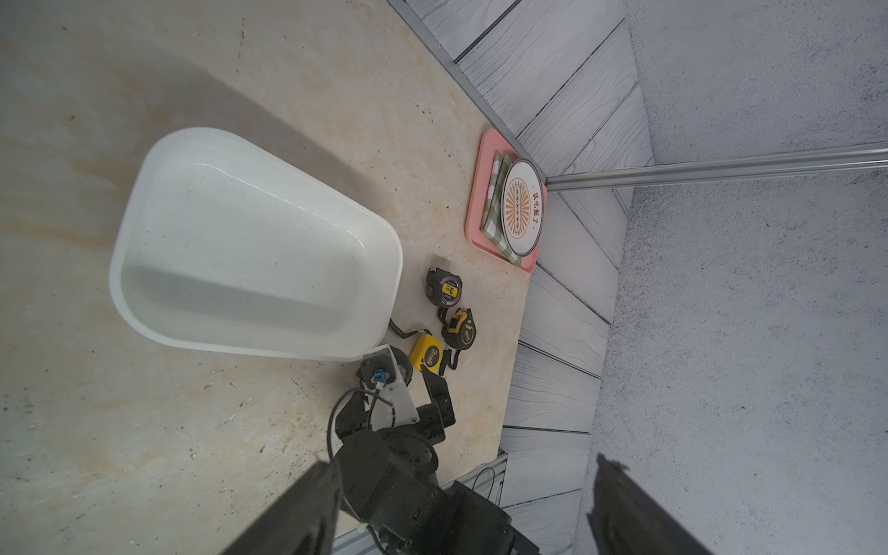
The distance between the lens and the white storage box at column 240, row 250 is 31.7 centimeters.
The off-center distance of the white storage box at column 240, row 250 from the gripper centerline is 21.9 centimeters to the left.
